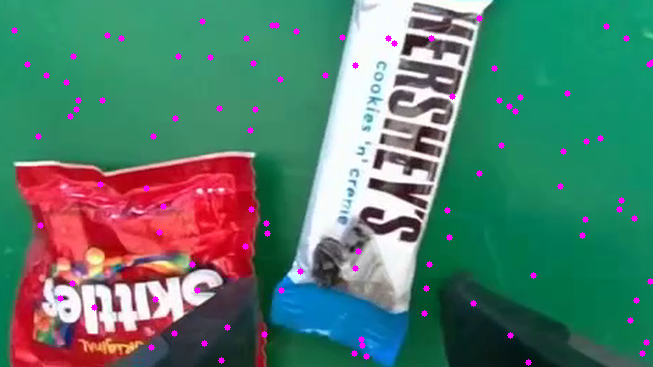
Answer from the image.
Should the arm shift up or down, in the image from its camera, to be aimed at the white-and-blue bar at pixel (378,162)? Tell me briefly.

Nudge it up.

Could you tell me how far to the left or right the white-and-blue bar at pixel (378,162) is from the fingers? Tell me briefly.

4 mm right, more or less.

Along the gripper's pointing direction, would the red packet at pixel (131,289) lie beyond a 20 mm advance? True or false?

false

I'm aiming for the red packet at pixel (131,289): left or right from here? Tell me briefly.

Hmm, left.

